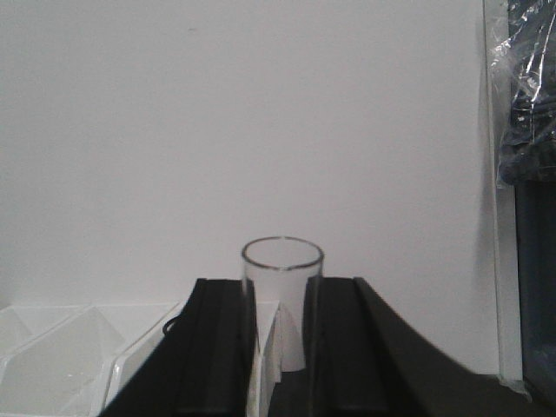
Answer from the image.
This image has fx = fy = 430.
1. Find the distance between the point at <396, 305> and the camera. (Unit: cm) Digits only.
63.0
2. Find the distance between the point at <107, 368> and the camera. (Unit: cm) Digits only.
50.5
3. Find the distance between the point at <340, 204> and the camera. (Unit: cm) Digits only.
63.1
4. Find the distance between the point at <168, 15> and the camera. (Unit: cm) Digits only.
64.6
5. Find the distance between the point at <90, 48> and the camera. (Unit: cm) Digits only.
67.3
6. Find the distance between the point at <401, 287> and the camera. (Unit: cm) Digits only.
62.6
